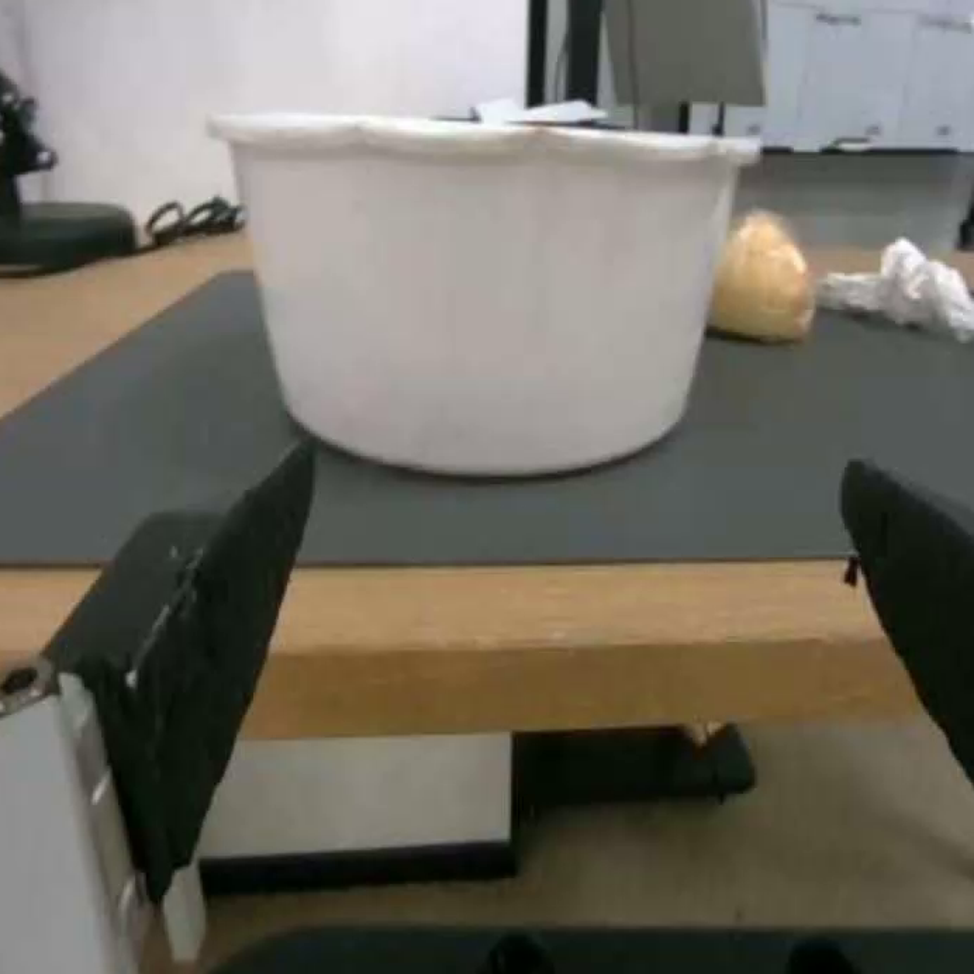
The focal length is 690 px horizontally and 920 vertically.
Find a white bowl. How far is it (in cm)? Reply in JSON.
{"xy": [489, 293], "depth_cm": 22.7}
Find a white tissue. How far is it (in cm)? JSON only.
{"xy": [915, 290], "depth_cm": 46.6}
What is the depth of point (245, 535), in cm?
10.2
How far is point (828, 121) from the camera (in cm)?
276.7
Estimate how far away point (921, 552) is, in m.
0.10
